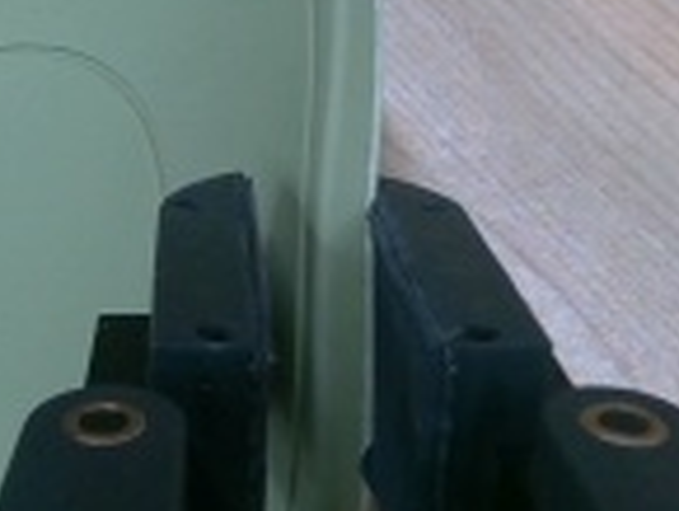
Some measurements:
How far is point (484, 400) away from point (611, 142) (cm)? Format: JSON Answer: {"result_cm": 8.9}
Depth of point (498, 386) from the viewer (cm)? Format: JSON Answer: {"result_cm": 7.8}
Tell me how much more distant point (611, 142) is than point (161, 278). [cm] Format: JSON Answer: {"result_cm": 7.4}
Which one is deeper in the image, point (484, 400) or point (667, 227)? Format: JSON Answer: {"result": "point (667, 227)"}
Please verify whether the lens is less than 4 cm from point (194, 269). Format: JSON Answer: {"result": false}
Point (161, 278) from point (498, 386), distance (cm)? Format: JSON Answer: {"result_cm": 2.8}
Give me the depth of point (339, 428). [cm] Format: JSON Answer: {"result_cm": 9.6}
distance from point (339, 428) to point (194, 269) (cm)? Format: JSON Answer: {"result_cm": 2.2}
